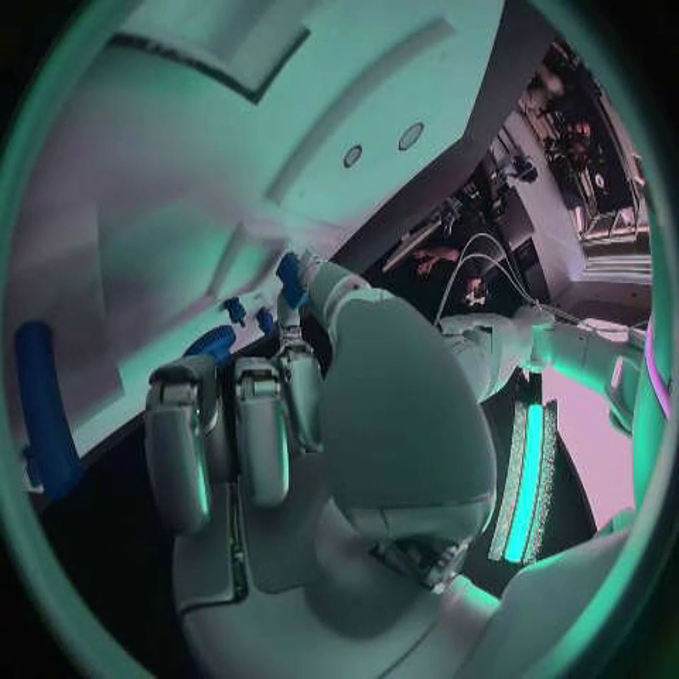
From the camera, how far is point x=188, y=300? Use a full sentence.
In camera coordinates, point x=188, y=300 has a depth of 99 mm.

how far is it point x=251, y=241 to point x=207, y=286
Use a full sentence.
Taking depth into account, point x=251, y=241 and point x=207, y=286 are 39 mm apart.

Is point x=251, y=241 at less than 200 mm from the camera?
Yes.

